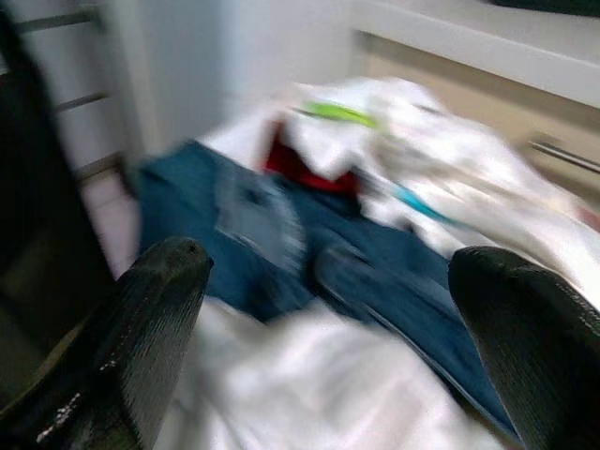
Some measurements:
### Under 6.7 inches from the camera, point (258, 116)? Format: JSON
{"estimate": false}

### Find the depth of point (310, 232). In inches, please. Format: JSON
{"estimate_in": 9.2}

### If you stretched a string from point (310, 232) straight to point (258, 116), how long would it be, in inches? Format: JSON
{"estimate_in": 5.0}

### Estimate depth: point (389, 53). In inches, please. Format: JSON
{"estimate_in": 15.3}

### Has point (367, 67) got more than 8 inches of space between it and the camera? Format: JSON
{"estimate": true}

### Which object has the greater depth, point (415, 362) or point (226, 31)? Format: JSON
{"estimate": "point (226, 31)"}

### Let me know the depth of point (183, 297). In inches, please. Format: JSON
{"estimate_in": 3.4}

